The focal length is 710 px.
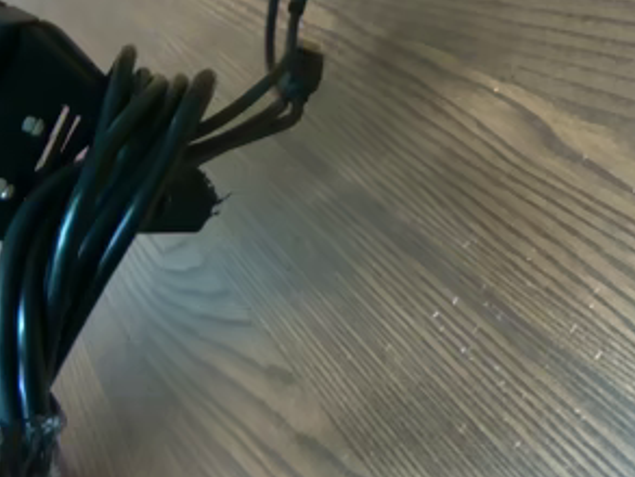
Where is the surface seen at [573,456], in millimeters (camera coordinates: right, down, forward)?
(84, 71, 225)

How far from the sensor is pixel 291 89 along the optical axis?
0.26 m

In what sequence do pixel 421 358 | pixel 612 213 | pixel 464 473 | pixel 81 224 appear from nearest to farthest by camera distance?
pixel 81 224
pixel 612 213
pixel 464 473
pixel 421 358

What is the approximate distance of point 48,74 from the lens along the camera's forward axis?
208mm

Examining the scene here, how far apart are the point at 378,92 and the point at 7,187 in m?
0.18

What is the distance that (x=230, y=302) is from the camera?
395 mm

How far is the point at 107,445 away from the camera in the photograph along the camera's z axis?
465 millimetres

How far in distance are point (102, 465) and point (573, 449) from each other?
33.0cm

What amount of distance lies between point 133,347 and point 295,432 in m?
0.17

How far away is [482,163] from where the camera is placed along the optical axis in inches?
11.05

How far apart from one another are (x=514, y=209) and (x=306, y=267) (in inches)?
4.82

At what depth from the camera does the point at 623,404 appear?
215mm

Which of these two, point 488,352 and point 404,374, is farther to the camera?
point 404,374

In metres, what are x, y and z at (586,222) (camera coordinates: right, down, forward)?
(0.095, -0.006, 0.239)

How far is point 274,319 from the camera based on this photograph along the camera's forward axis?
0.36 metres

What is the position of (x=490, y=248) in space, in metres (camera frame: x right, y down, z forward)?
(0.068, 0.004, 0.269)

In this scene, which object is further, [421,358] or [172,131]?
[421,358]

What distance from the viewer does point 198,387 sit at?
0.40 m

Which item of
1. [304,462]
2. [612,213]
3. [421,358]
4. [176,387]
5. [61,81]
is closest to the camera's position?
[61,81]

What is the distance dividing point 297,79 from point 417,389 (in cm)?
13.0

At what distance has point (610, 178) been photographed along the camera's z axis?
235mm

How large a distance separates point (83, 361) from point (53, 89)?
0.34 metres

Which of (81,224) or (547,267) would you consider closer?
(81,224)
